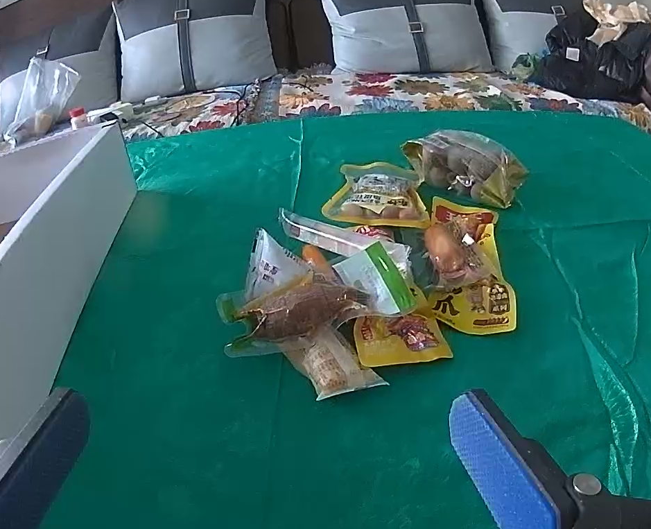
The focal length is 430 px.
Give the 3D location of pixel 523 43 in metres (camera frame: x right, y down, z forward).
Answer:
(0.747, -0.791, 1.286)

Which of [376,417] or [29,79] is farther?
[29,79]

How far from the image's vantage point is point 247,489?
0.206 m

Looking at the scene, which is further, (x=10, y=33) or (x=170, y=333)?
(x=10, y=33)

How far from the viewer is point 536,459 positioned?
78 mm

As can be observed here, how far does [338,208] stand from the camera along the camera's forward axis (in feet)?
1.265

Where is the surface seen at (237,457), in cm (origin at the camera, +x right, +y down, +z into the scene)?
(-4.8, 11.1, 22.2)

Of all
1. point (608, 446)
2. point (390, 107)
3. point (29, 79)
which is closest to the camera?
point (608, 446)

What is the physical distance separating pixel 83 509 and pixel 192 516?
0.068 metres

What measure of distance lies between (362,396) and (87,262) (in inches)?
10.93

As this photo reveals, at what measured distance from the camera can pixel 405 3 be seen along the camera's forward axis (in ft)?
4.097

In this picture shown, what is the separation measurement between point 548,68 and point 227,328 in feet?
4.463

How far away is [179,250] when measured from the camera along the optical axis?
1.325 feet

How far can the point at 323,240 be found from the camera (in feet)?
1.165

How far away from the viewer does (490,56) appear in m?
1.366

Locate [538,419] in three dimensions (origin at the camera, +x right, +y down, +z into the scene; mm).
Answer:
(133, 92, 227)

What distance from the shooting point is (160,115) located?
3.730 ft

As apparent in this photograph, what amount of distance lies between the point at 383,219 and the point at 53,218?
0.283 meters

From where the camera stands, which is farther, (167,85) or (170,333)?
(167,85)

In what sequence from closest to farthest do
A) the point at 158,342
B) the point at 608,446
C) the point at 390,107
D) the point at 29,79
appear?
the point at 608,446 < the point at 158,342 < the point at 390,107 < the point at 29,79

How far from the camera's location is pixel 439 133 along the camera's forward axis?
457 millimetres

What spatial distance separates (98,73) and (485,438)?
1.638m

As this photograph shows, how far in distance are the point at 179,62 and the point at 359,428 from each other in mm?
1391
